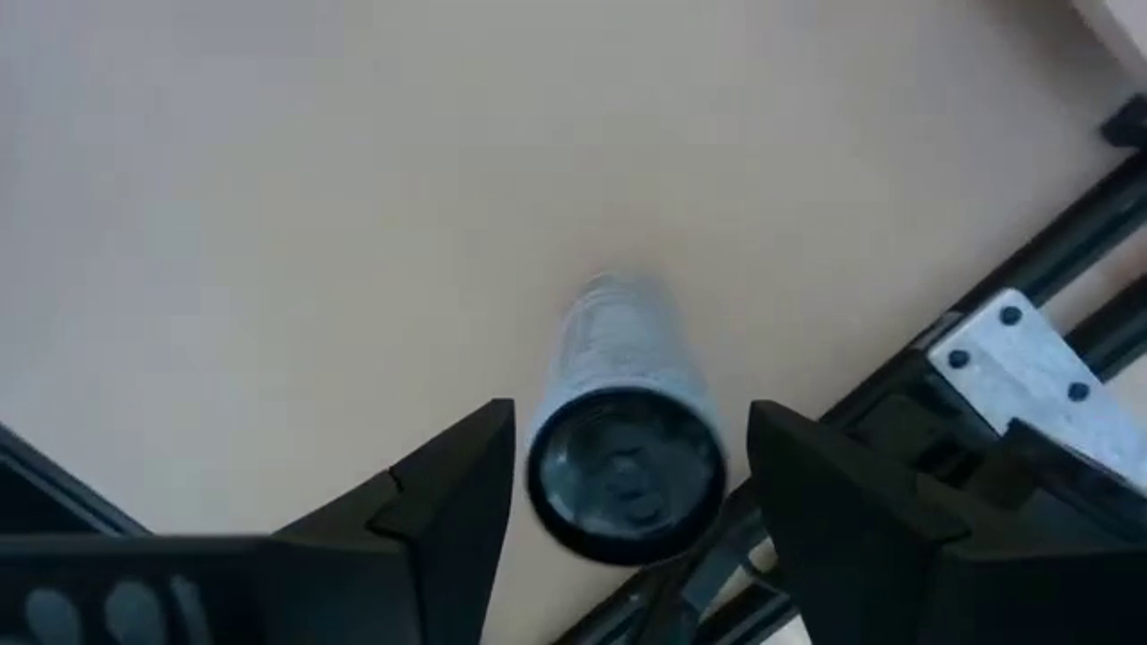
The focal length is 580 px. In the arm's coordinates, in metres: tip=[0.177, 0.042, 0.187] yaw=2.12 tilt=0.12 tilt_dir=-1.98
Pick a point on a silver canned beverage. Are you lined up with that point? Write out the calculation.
Silver canned beverage: at (622, 454)
Spot straight below the gripper: (636, 363)
Offset right in the picture ≈ -0.003 m
Offset up in the picture ≈ -0.022 m
Picture right, in the arm's axes = (cos(yaw), sin(yaw)) = (cos(2.12), sin(2.12)) = (-0.522, 0.853)
Picture up, in the arm's axes = (-sin(yaw), cos(yaw)) = (-0.853, -0.522)
Move = offset right · picture right + offset up · picture up = -0.003 · (-0.522, 0.853) + (-0.022) · (-0.853, -0.522) = (0.020, 0.009) m
New position = tip + move = (0.177, 0.042) + (0.020, 0.009) = (0.197, 0.051) m
Distance to move = √(0.020² + 0.009²) = 0.022 m
Lined up (within 0.02 m)? 0.022 ≥ 0.02, so no
